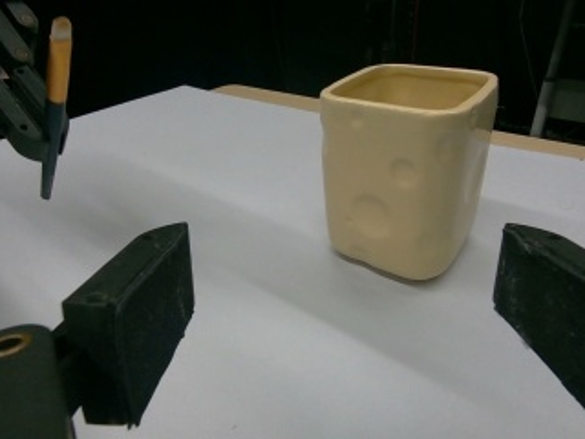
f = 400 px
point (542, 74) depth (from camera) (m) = 1.63
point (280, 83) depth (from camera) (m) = 1.67
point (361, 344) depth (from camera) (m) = 0.21
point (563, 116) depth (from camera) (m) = 1.41
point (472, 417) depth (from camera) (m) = 0.17
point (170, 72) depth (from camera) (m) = 1.50
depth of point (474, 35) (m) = 1.72
